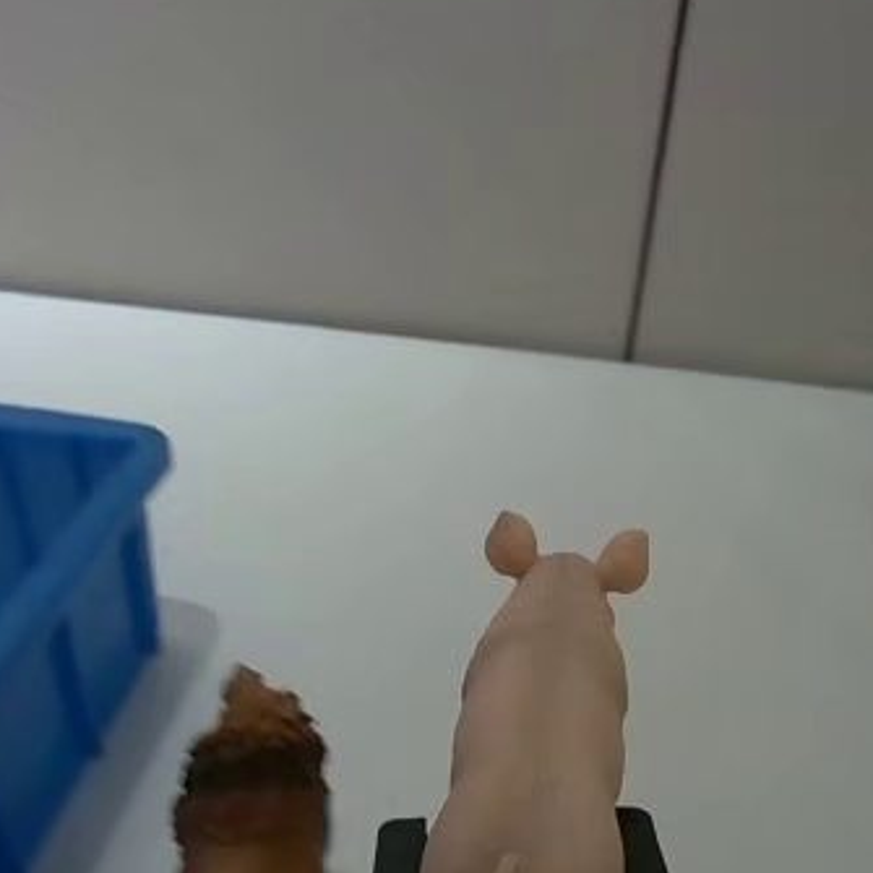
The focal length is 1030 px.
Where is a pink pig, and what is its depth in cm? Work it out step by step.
Position in the image: (522, 866)
Edge pixels: (453, 774), (615, 796)
Apparent span = sqrt((615 - 453)**2 + (796 - 774)**2) = 163 px
Actual span ~ 2.5 cm
Distance from the camera = focal length * actual span / apparent span = 1030 * 2.5 / 163 = 15.8 cm
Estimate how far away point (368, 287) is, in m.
0.544
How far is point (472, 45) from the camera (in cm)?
47.0
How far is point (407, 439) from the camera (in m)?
0.464
